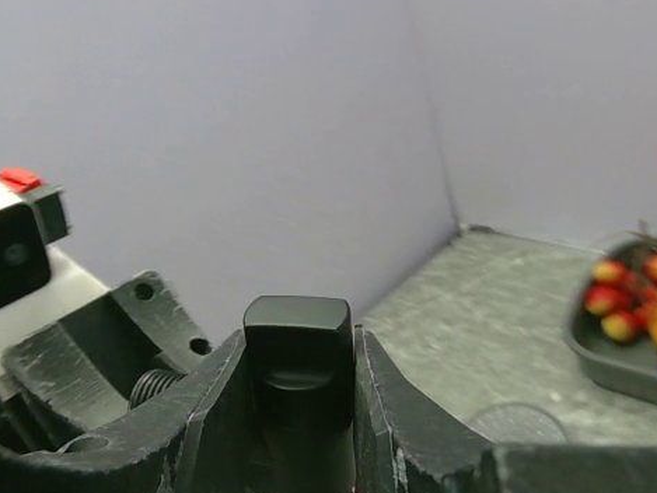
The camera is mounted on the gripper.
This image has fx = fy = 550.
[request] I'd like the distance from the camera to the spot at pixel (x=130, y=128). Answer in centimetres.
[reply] 63.4 cm
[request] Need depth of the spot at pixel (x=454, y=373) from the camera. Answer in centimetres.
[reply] 71.1 cm
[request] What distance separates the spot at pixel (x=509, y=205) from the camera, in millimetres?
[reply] 943 mm
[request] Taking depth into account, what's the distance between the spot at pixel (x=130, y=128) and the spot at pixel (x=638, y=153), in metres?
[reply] 0.643 m
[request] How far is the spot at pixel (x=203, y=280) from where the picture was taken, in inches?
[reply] 28.7 in
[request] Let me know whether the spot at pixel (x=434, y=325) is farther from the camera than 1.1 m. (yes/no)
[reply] No
